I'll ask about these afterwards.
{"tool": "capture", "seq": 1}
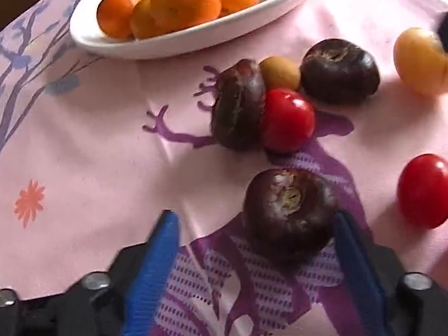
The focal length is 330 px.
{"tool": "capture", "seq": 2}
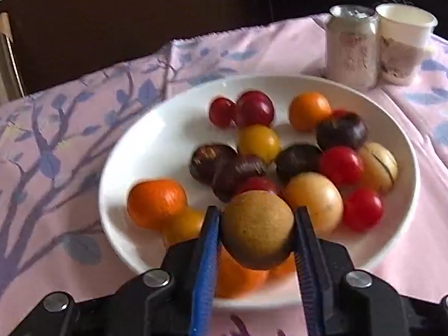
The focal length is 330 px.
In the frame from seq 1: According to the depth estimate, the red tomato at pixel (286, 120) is 15 cm from the camera.
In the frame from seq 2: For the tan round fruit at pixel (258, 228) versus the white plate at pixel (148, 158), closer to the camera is the tan round fruit.
